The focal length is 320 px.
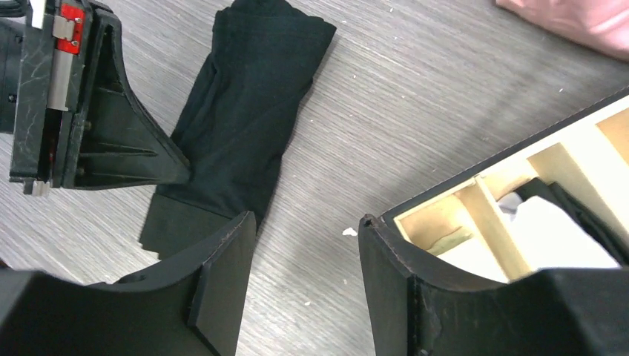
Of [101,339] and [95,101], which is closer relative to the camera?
[101,339]

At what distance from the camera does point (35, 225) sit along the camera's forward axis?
0.282m

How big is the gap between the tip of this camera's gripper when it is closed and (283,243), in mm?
111

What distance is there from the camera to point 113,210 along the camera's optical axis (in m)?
0.276

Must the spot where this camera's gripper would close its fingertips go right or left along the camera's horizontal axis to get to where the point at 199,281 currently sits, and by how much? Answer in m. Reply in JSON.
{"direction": "left", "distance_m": 0.025}

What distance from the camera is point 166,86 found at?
29.2cm

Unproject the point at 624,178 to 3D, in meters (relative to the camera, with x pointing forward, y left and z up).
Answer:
(0.230, -0.227, 0.003)

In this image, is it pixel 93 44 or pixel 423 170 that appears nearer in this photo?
pixel 93 44

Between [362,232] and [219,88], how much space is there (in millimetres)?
187

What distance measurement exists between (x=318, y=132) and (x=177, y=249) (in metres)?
0.142

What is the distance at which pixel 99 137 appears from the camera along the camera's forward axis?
19.0 cm

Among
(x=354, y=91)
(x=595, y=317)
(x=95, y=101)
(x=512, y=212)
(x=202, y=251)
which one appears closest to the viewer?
(x=595, y=317)

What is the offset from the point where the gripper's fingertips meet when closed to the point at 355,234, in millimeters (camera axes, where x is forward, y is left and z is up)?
(100, -38, -23)

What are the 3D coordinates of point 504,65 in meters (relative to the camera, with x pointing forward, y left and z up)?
(0.260, -0.158, 0.095)

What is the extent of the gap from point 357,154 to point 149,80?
0.669ft

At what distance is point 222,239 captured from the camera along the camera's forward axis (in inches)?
4.23

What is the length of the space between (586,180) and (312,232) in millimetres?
182

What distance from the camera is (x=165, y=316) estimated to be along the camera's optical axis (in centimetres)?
6.1

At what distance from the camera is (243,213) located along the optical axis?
144 mm

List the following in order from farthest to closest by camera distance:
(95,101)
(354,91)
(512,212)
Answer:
(354,91) > (512,212) > (95,101)

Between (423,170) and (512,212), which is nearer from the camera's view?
(512,212)

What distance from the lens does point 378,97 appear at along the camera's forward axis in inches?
10.52

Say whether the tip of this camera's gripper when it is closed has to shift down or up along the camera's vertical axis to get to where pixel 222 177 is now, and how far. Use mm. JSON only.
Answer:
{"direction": "up", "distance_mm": 21}

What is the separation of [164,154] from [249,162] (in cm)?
6.1

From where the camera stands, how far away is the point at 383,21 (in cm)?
27.9

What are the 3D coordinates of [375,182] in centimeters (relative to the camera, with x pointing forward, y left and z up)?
(25.5, -5.2, 0.0)

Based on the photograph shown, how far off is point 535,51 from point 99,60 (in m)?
0.312
